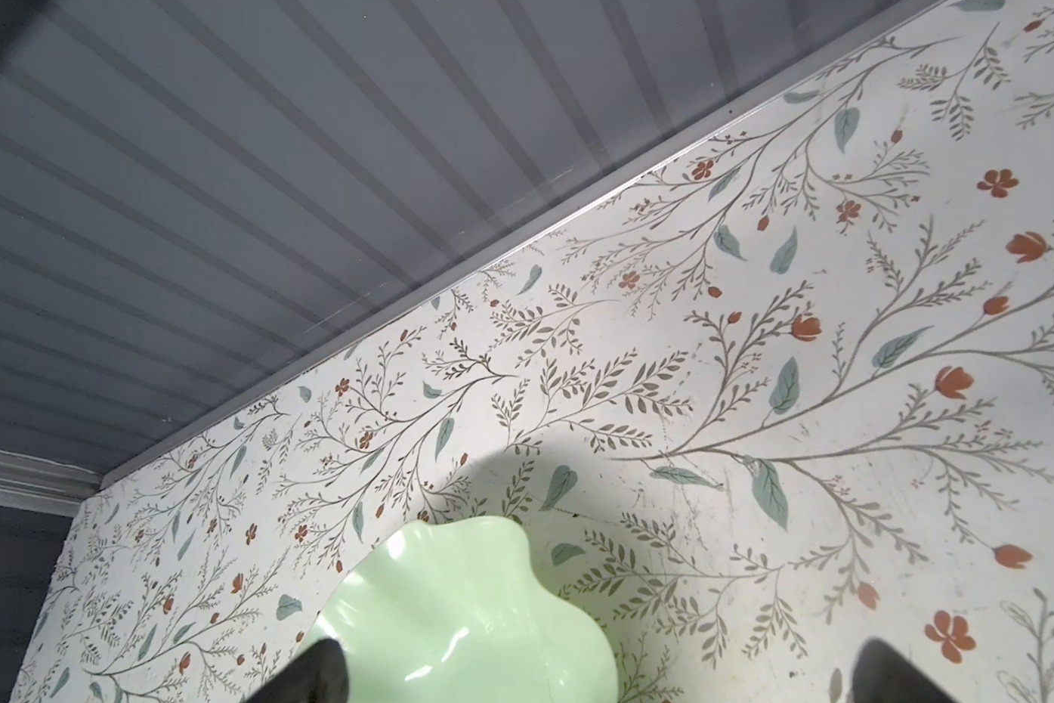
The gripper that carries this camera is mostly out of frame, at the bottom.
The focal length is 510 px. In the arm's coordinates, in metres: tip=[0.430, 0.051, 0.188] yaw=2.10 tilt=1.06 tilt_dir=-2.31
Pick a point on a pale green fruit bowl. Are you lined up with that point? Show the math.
Pale green fruit bowl: pixel (484, 678)
Spot straight below the gripper: (778, 678)
Gap right in the picture ≈ -0.164 m
Gap up in the picture ≈ 0.001 m
Picture right, in the arm's axes = (cos(yaw), sin(yaw)) = (cos(2.10), sin(2.10)) = (-0.505, 0.863)
Picture up, in the arm's axes = (-sin(yaw), cos(yaw)) = (-0.863, -0.505)
Move = gap right * picture right + gap up * picture up = -0.164 * (-0.505, 0.863) + 0.001 * (-0.863, -0.505) = (0.082, -0.142) m
Target = tip + move = (0.430, 0.051) + (0.082, -0.142) = (0.512, -0.091) m
Distance to move = sqrt(0.082^2 + (-0.142)^2) = 0.164 m
Lined up (within 0.02 m)? 0.164 >= 0.02, so no
